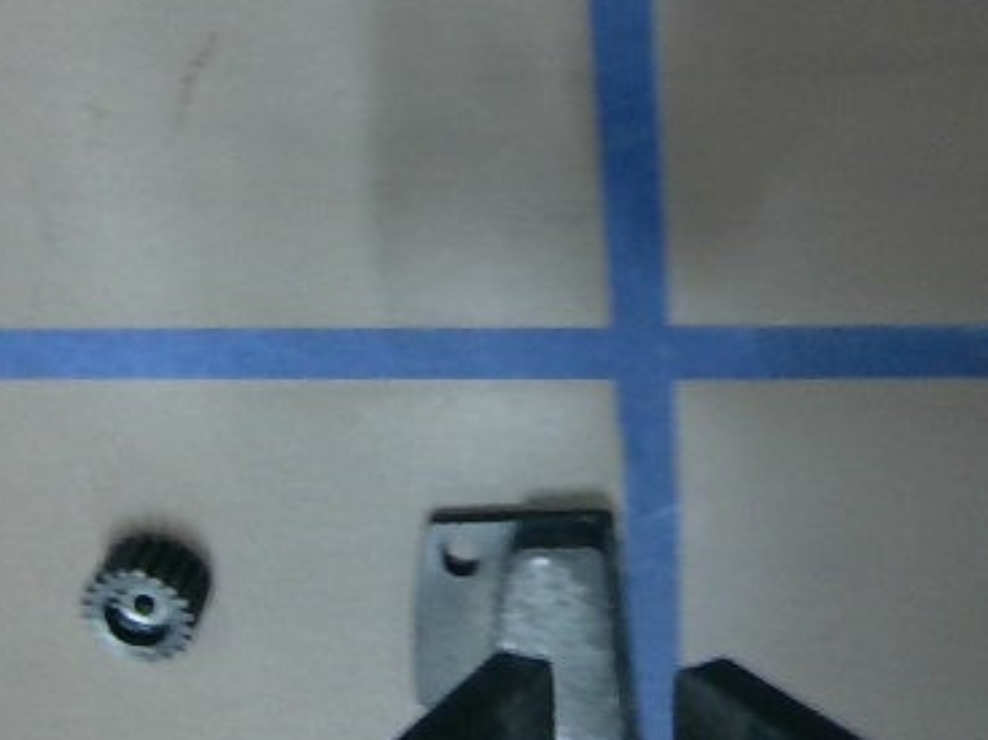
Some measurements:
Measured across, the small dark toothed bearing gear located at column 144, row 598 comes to 0.021 meters.
